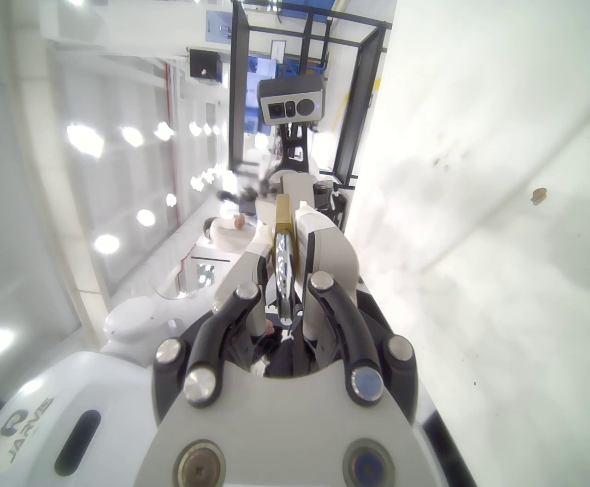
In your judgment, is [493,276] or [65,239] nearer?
[493,276]

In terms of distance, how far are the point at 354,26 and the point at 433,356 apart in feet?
14.03

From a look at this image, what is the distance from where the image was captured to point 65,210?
98.04 inches

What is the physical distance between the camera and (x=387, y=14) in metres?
2.08

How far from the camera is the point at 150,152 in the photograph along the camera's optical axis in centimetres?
399.3

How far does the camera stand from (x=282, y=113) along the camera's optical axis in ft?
0.73

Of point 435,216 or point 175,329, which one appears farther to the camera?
point 175,329

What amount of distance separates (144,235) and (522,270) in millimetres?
4876

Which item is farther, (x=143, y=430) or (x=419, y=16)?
(x=419, y=16)

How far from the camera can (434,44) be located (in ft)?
0.99

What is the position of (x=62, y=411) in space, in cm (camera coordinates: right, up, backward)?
(-25.8, -20.8, -22.2)

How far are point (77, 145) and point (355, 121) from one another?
10.929 feet

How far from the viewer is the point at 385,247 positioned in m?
0.40

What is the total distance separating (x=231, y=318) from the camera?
7.8 cm

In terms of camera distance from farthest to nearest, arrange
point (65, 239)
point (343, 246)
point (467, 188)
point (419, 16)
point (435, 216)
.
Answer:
point (65, 239) → point (419, 16) → point (435, 216) → point (467, 188) → point (343, 246)

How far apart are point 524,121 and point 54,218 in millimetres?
3813

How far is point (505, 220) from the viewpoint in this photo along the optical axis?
189mm

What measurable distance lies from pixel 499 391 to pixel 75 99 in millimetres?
4038

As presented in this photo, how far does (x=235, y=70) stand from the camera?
104.8 centimetres

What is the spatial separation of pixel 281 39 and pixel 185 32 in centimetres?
164.8

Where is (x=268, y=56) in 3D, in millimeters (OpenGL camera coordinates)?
(-374, 3248, -4031)

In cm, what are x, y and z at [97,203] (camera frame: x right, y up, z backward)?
(-269.1, 39.1, -303.7)

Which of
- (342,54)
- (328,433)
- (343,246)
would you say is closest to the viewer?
(328,433)
